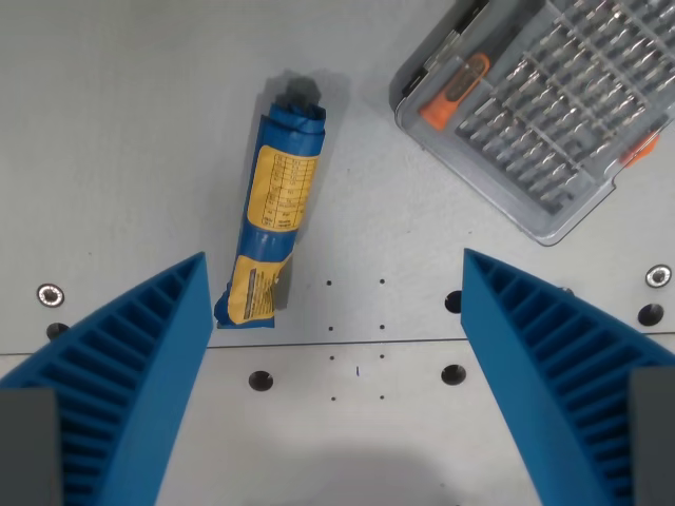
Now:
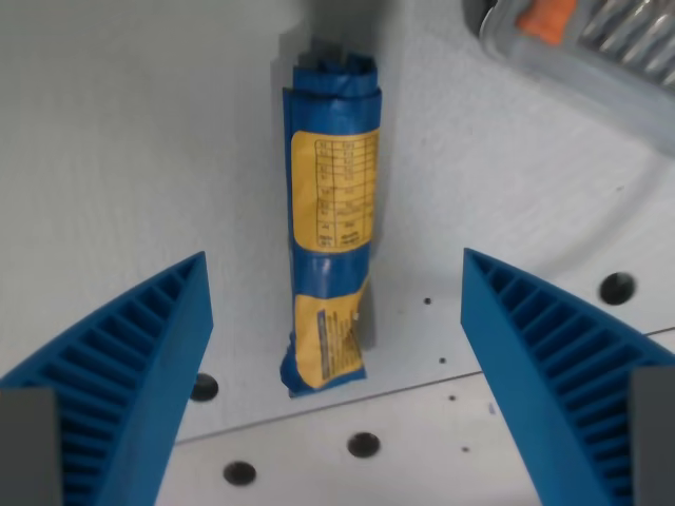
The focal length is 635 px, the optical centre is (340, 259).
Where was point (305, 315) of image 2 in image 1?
[242, 270]
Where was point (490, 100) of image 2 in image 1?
[396, 155]
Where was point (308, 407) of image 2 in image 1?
[227, 344]
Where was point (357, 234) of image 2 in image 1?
[289, 222]
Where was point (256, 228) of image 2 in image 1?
[220, 203]
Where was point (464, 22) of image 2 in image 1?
[388, 101]
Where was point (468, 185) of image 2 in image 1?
[372, 207]
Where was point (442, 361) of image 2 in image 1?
[330, 328]
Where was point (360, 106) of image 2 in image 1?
[309, 139]
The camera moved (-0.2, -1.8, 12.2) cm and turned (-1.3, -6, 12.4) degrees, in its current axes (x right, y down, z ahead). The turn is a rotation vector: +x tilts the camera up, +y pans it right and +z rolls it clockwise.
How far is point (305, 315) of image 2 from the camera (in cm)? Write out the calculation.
In image 1: (242, 270)
Lens distortion: small
Corrected for the turn = (242, 270) rotated by (1.3, 6, -12.4) degrees = (312, 269)
Disparity in y = 269 - 315 = -46 px
Pixels from centre = 269 - 259 = 10 px
Depth = (focal length · move down - pixels from centre · move ahead) / disparity = (635 · (-1.8) - 10 · 12.2) / (-46) = (-1143 - 122) / (-46) = -1265 / (-46) = 27.5 cm
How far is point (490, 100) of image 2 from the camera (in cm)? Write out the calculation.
In image 1: (396, 155)
Lens distortion: small
Corrected for the turn = (396, 155) rotated by (1.3, 6, -12.4) degrees = (438, 122)
Disparity in x = 438 - 490 = -52 px
Pixels from centre = 438 - 340 = 98 px
Depth = (focal length · move right - pixels from centre · move ahead) / disparity = (635 · (-0.2) - 98 · 12.2) / (-52) = (-127 - 1195.6) / (-52) = -1322.6 / (-52) = 25.4 cm
